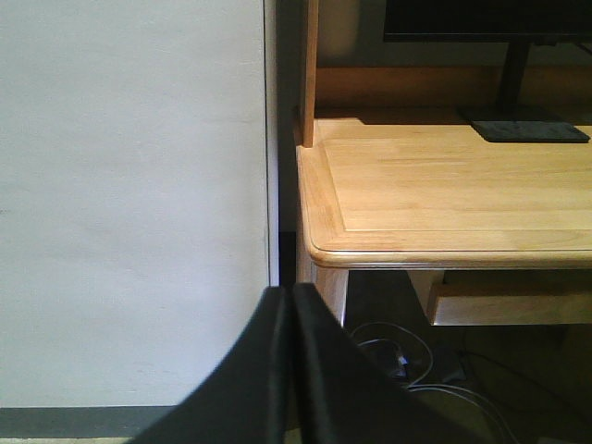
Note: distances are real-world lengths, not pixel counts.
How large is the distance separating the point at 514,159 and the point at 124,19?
60.4 cm

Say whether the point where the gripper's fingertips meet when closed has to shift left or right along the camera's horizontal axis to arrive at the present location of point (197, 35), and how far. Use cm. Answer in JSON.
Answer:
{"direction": "left", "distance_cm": 12.7}

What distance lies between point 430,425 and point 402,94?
92.3 cm

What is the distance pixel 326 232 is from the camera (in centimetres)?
52.0

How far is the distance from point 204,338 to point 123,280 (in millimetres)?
202

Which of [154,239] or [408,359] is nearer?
[154,239]

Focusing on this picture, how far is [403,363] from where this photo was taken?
49.92 inches

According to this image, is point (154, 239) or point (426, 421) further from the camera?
point (154, 239)

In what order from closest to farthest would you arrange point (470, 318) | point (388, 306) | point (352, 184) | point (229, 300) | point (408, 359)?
point (470, 318)
point (352, 184)
point (229, 300)
point (408, 359)
point (388, 306)

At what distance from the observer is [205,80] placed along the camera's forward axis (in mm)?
688

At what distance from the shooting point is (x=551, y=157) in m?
0.701

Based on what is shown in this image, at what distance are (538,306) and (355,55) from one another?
59.8cm

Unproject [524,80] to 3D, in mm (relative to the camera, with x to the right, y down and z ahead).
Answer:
(477, -244, 924)

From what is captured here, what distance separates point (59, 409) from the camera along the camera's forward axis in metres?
1.022

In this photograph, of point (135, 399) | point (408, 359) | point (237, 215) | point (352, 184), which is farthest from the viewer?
point (408, 359)

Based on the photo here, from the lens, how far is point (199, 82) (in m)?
0.690

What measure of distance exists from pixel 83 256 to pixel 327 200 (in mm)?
499

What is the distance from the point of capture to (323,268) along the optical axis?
1.652 feet

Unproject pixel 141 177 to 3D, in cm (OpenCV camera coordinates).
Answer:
(-23.9, -4.2, 76.3)

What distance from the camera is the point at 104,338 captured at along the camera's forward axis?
927 mm

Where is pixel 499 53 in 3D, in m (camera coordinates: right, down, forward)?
(0.425, -0.299, 0.924)

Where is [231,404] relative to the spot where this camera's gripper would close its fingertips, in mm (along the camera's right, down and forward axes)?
(-8, -1, -53)

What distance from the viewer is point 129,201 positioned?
2.572 ft

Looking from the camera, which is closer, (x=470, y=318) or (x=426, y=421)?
(x=426, y=421)

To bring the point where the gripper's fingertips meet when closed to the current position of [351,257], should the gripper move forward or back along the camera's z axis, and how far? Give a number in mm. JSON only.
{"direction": "forward", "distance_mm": 364}

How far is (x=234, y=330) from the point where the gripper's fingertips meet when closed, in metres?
0.844

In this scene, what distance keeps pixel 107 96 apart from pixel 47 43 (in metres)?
0.104
